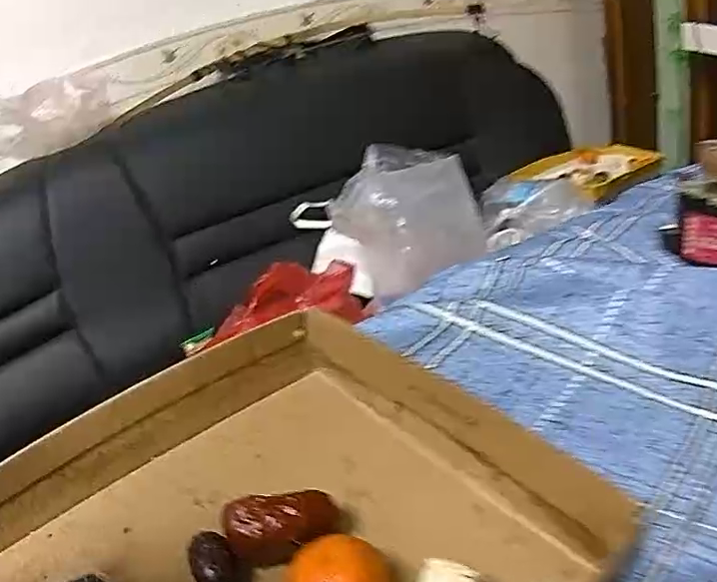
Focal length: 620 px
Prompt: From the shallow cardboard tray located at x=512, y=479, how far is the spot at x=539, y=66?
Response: The distance is about 147.6 cm.

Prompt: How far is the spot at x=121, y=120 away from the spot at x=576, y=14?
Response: The distance is about 116.1 cm.

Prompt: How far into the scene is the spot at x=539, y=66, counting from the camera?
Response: Depth: 147.8 cm.

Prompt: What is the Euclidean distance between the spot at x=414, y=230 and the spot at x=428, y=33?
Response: Approximately 71.1 cm.

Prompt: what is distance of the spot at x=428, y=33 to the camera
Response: Looks like 125.5 cm.

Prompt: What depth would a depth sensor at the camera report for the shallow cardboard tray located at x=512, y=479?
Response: I'd estimate 22.4 cm.

